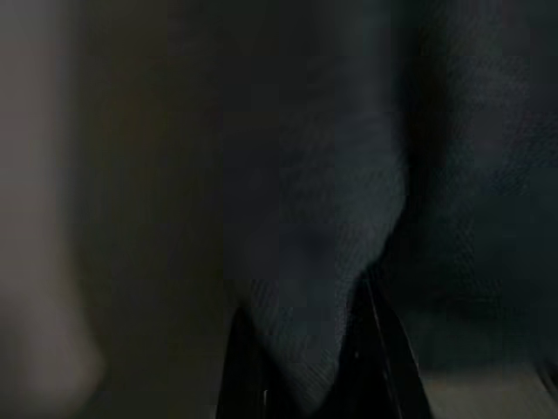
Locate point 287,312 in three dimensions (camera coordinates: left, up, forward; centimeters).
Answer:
(-0.1, -1.9, 6.6)

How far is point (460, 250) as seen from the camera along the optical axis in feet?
0.252

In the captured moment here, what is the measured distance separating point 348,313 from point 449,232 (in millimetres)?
28

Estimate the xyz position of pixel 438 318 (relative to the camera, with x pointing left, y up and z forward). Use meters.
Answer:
(-0.037, -0.026, 0.083)

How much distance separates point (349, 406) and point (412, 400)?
0.040 feet

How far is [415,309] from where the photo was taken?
8.4 centimetres

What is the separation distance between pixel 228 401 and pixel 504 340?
6.4 centimetres

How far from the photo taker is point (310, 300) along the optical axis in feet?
0.217

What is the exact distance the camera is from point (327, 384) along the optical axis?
66 millimetres

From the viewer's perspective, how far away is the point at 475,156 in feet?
0.229

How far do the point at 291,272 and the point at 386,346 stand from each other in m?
0.022

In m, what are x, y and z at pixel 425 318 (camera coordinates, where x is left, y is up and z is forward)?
(-0.034, -0.026, 0.084)

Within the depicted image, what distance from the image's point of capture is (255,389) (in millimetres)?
60

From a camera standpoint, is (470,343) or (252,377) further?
(470,343)

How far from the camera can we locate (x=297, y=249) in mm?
66

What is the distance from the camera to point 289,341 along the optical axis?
6.5cm

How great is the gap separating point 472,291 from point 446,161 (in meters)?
0.031

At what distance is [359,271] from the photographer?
0.227 feet

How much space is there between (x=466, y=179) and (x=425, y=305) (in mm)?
31
